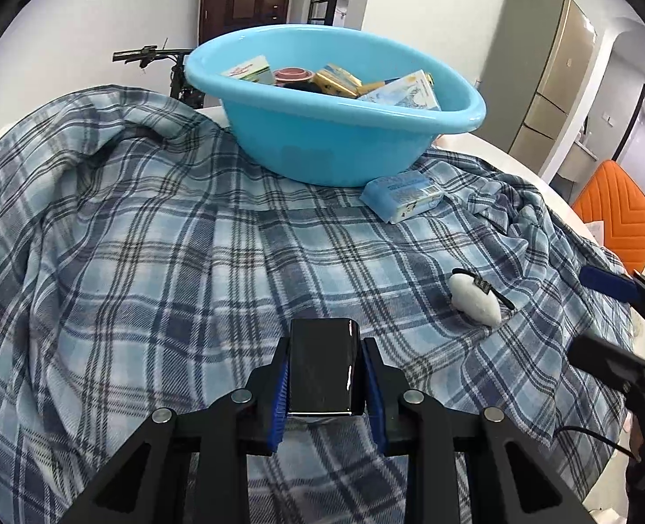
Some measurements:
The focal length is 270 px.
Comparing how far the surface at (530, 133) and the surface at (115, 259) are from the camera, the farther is the surface at (530, 133).
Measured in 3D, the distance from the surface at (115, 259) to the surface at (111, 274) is 0.012 metres.
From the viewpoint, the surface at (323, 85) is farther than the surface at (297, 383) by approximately 0.158 metres.
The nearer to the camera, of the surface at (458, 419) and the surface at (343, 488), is the surface at (458, 419).
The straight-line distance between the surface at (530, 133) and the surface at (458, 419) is 1.957 metres.
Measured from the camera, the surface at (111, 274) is 0.146 metres away.
